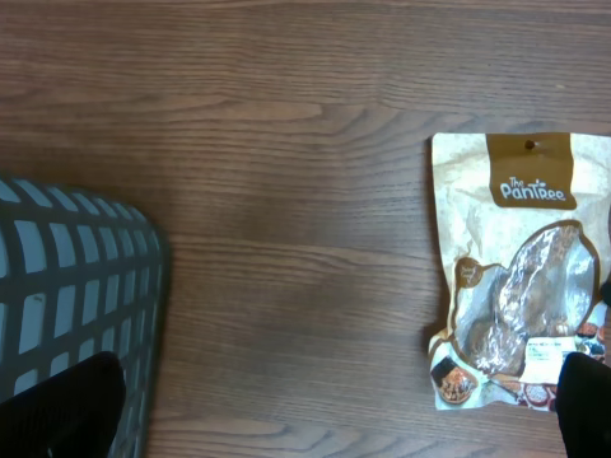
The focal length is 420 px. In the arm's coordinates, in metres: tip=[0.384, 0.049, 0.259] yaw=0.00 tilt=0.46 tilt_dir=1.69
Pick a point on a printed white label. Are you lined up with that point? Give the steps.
Printed white label: pixel (549, 350)
Spot straight below the gripper: (349, 268)
Offset right in the picture: about 0.160 m
Offset up in the picture: about -0.060 m
Picture right, in the arm's axes = (cos(yaw), sin(yaw)) = (cos(0.00), sin(0.00)) = (1.000, 0.000)
Picture up, in the arm's axes = (-sin(yaw), cos(yaw)) = (0.000, 1.000)
Move = offset right * picture right + offset up * picture up = 0.160 * (1.000, 0.000) + (-0.060) * (0.000, 1.000) = (0.160, -0.060) m
New position = tip + move = (0.384, 0.049) + (0.160, -0.060) = (0.544, -0.011) m
Length of the move = sqrt(0.160^2 + (-0.060)^2) = 0.171 m
Lined up (within 0.02 m)? 0.171 >= 0.02, so no
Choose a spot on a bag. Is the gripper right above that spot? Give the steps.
Bag: pixel (523, 185)
Spot straight below the gripper: (349, 268)
Offset right in the picture: about 0.136 m
Offset up in the picture: about 0.071 m
Picture right, in the arm's axes = (cos(yaw), sin(yaw)) = (cos(0.00), sin(0.00)) = (1.000, 0.000)
Picture up, in the arm's axes = (-sin(yaw), cos(yaw)) = (0.000, 1.000)
Move = offset right * picture right + offset up * picture up = 0.136 * (1.000, 0.000) + 0.071 * (0.000, 1.000) = (0.136, 0.071) m
New position = tip + move = (0.384, 0.049) + (0.136, 0.071) = (0.520, 0.120) m
Length of the move = sqrt(0.136^2 + 0.071^2) = 0.153 m
Lined up (within 0.02 m)? 0.153 >= 0.02, so no
